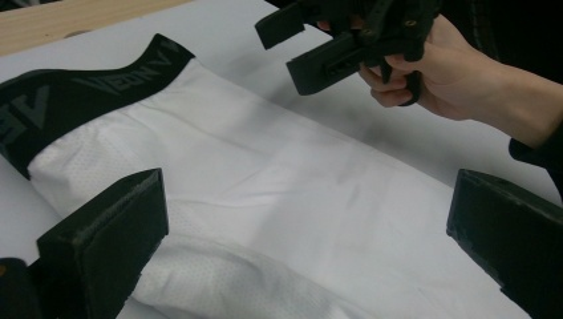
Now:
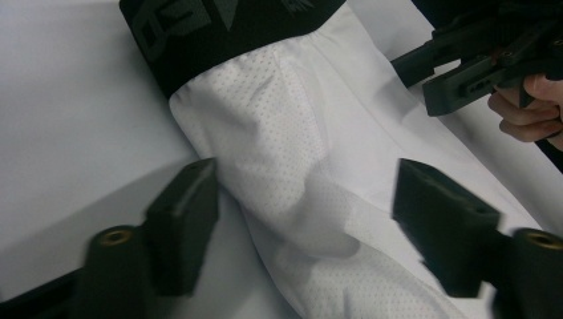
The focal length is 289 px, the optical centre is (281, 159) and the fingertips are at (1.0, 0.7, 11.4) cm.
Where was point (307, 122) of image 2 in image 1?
[134, 164]
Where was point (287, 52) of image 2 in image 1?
[109, 122]
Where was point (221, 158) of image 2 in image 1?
[62, 209]
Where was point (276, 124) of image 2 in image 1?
[87, 175]
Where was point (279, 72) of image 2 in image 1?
[92, 140]
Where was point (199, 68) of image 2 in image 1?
[28, 158]
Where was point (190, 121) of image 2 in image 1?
[45, 191]
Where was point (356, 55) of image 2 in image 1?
[209, 95]
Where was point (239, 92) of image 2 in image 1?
[56, 164]
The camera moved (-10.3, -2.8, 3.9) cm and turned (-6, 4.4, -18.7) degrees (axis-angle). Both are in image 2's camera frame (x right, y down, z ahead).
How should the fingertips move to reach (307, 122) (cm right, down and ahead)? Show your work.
Match in image 1: (134, 164)
Lens distortion: small
Without the rotation = (134, 164) rotated by (6, -4.4, 18.7) degrees = (115, 80)
Disparity in x = 115 − 307 = -192 px
Pixels from centre = 115 − 281 = -166 px
Depth = (focal length × move right − pixels from centre × move ahead) / disparity = (289 × (-10.3) − (-166) × 3.9) / (-192) = (-2976.7 − (-647.4)) / (-192) = -2329.3 / (-192) = 12.1 cm
Right of the camera = (x − centre x) × depth / focal length = (307 − 281) × 12.1 / 289 = 1.1 cm
Down from the camera = (y − centre y) × depth / focal length = (122 − 159) × 12.1 / 289 = -1.5 cm
From the fingertips = (right, down, depth) − fingertips = (1.1, -1.5, 12.1) − (1.0, 0.7, 11.4) = (0.1, -2.2, 0.7) cm
Would the fingertips close on that exact spot? no
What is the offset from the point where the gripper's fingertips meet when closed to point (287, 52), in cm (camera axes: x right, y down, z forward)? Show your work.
Match in image 1: (109, 122)
Lens distortion: small
Without the rotation = (109, 122) rotated by (6, -4.4, 18.7) degrees = (100, 27)
Disparity in x = 100 − 287 = -187 px
Pixels from centre = 100 − 281 = -181 px
Depth = (focal length × move right − pixels from centre × move ahead) / disparity = (289 × (-10.3) − (-181) × 3.9) / (-187) = (-2976.7 − (-705.9)) / (-187) = -2270.8 / (-187) = 12.1 cm
Right of the camera = (x − centre x) × depth / focal length = (287 − 281) × 12.1 / 289 = 0.3 cm
Down from the camera = (y − centre y) × depth / focal length = (52 − 159) × 12.1 / 289 = -4.5 cm
From the fingertips = (right, down, depth) − fingertips = (0.3, -4.5, 12.1) − (1.0, 0.7, 11.4) = (-0.7, -5.2, 0.7) cm
Would the fingertips close on that exact spot? no
